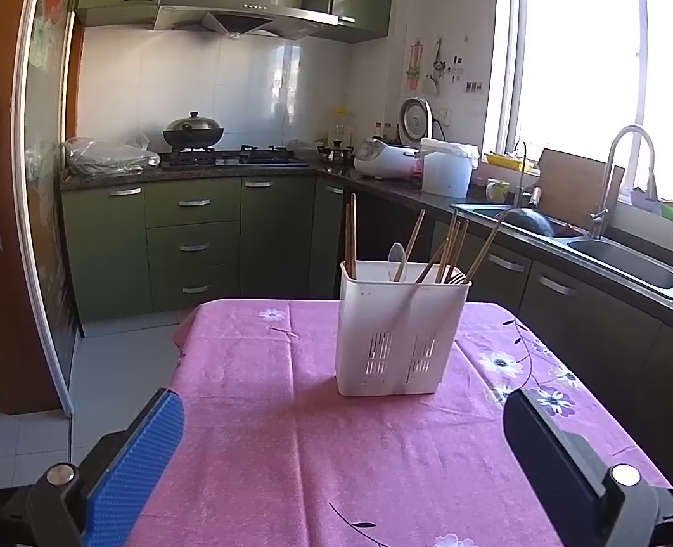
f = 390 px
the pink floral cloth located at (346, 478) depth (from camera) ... 13 inches
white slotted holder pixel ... (400, 331)
